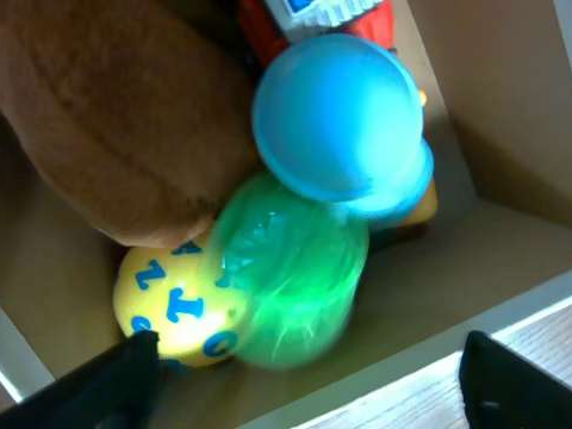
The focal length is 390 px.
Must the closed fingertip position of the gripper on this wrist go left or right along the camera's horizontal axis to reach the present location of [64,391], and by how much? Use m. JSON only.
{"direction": "left", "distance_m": 0.040}

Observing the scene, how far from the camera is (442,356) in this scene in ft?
0.37

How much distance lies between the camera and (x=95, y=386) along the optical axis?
0.07 meters

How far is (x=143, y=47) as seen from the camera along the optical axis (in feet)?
0.38

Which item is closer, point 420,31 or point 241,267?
point 241,267

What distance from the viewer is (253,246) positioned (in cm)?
12.4

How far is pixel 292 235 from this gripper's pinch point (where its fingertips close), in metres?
0.04

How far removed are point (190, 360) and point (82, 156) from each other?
85mm

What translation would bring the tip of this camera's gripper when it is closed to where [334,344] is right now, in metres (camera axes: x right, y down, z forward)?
(0.014, 0.014, 0.045)

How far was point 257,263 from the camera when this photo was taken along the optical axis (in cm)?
12.5

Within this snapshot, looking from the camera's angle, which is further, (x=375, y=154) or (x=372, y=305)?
(x=372, y=305)

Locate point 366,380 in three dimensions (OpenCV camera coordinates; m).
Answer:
(0.025, 0.052, 0.119)

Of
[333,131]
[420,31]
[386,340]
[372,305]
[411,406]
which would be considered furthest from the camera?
[411,406]

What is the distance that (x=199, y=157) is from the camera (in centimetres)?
12.3

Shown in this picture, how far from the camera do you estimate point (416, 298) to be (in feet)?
0.47

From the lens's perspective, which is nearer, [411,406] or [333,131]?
[333,131]

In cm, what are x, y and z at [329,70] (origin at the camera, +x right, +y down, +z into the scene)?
(1.2, -4.0, 10.9)

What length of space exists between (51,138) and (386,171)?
0.320 feet

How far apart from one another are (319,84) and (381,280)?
3.60 inches

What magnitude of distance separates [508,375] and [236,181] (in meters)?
0.09

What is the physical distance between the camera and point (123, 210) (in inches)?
4.78

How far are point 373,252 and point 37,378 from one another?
0.14 meters

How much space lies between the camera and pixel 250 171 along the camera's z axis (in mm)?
128

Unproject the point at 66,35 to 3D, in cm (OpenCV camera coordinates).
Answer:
(-6.1, -5.0, 11.0)

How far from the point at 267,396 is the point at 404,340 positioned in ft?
0.17

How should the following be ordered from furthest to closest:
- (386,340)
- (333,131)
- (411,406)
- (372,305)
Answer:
(411,406)
(372,305)
(386,340)
(333,131)

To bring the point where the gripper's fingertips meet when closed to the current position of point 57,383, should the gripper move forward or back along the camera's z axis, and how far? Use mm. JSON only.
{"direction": "back", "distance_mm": 27}
